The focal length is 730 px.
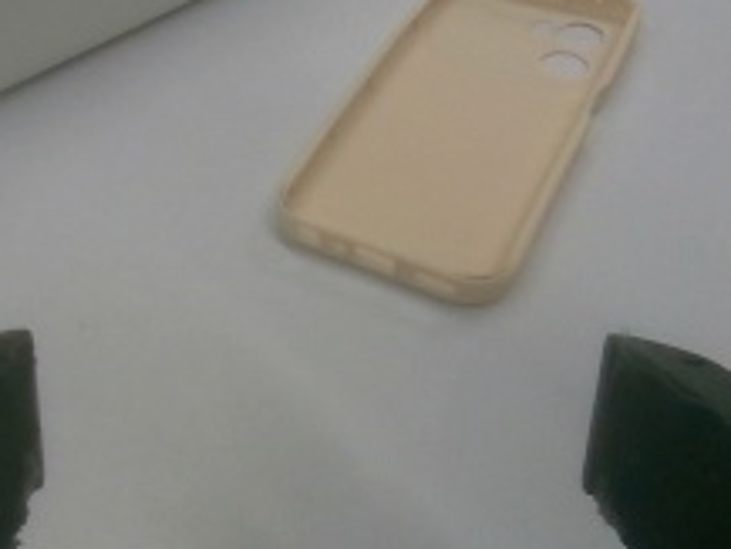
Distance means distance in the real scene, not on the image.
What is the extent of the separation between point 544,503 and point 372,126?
14.8cm

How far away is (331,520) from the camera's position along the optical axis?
0.183 meters

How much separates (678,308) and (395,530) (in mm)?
110

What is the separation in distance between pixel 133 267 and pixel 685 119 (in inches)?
7.93

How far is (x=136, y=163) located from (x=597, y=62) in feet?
0.591

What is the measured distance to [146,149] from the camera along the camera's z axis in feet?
0.871

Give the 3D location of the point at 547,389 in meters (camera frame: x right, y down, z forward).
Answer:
(0.049, 0.032, 0.211)

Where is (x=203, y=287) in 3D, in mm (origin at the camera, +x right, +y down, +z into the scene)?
(-51, 4, 227)

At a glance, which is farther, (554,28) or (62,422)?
(554,28)

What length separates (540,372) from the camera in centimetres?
21.4

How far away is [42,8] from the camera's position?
27.0 centimetres

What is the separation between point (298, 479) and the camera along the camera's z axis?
0.189m

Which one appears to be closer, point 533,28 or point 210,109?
point 210,109

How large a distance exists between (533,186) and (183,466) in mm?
149

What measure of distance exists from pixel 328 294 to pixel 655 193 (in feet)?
0.377

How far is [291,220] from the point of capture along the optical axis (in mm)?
239

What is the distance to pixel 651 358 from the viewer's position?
0.309 ft

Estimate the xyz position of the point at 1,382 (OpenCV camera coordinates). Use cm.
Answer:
(-4.1, 1.2, 7.8)

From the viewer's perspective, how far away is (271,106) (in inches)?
11.13

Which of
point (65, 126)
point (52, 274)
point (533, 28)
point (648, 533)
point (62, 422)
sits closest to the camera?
point (648, 533)

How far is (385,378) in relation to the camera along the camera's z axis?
210mm

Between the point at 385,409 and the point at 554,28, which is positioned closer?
the point at 385,409

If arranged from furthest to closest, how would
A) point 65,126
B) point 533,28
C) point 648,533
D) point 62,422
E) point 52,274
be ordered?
point 533,28, point 65,126, point 52,274, point 62,422, point 648,533
